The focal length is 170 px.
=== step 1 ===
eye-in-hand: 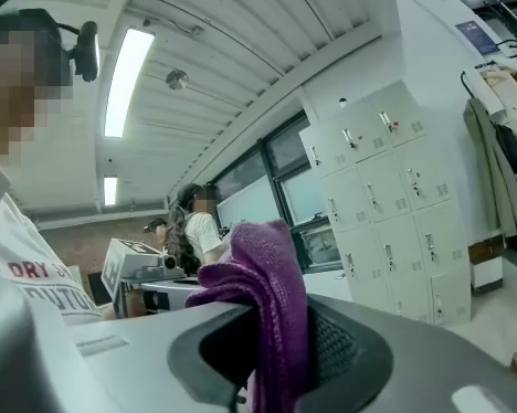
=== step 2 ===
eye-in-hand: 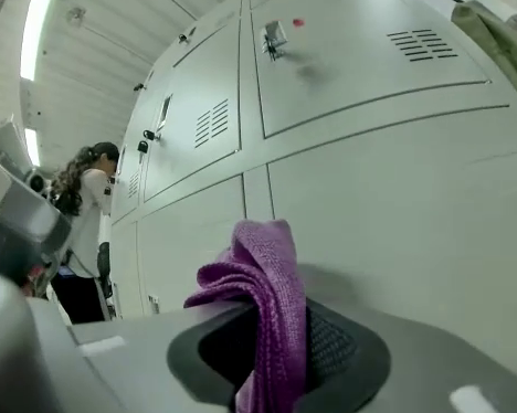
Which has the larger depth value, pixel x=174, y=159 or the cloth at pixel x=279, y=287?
pixel x=174, y=159
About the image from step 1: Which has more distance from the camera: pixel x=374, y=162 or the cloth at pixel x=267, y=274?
pixel x=374, y=162
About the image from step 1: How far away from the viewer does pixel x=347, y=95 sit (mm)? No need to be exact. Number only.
1436
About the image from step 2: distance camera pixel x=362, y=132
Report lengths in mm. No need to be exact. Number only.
117
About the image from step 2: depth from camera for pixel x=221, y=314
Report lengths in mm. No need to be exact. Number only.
77
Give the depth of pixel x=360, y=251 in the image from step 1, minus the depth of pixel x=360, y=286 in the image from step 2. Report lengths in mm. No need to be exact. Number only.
961
